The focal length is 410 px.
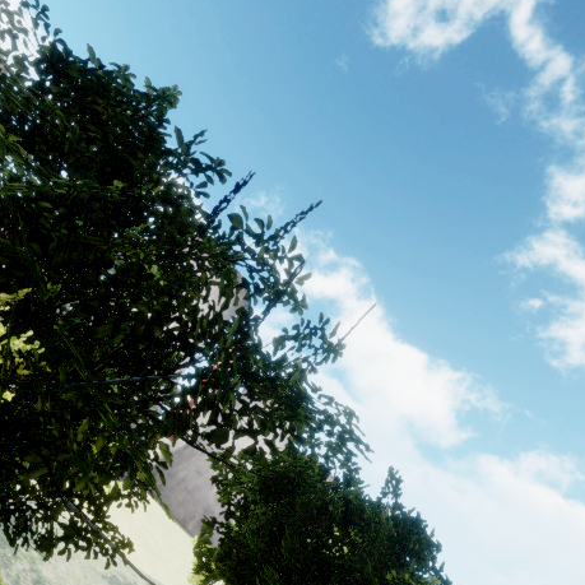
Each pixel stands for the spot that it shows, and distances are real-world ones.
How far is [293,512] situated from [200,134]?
11107mm

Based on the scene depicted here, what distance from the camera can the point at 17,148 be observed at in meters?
4.25

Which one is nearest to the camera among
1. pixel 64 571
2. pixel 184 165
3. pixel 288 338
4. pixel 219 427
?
pixel 184 165

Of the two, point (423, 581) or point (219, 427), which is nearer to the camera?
point (219, 427)

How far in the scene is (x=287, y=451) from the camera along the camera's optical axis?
45.7 ft

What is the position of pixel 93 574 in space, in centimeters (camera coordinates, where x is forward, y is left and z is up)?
(1990, 987, -1380)

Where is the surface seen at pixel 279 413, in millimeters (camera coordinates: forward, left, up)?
(5792, 211, -1685)

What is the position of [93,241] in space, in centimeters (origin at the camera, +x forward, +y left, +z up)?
(381, 195, 50)

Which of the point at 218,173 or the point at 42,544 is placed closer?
the point at 218,173

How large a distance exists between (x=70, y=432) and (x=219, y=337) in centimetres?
254

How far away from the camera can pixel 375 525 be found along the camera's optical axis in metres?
14.1

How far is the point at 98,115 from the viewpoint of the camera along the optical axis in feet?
15.1

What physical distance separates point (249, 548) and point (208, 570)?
298 inches

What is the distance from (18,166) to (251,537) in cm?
1223

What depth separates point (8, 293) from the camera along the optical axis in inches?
187

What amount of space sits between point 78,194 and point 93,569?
2358cm

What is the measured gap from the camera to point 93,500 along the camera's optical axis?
553cm

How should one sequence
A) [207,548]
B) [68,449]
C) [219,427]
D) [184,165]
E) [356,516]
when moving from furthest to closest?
[207,548] > [356,516] > [68,449] > [219,427] > [184,165]

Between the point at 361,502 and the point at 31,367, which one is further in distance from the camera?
the point at 361,502

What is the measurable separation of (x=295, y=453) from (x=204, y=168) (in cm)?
315

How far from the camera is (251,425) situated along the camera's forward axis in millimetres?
4524

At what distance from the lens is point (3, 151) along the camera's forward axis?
434 cm

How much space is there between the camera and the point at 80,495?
222 inches
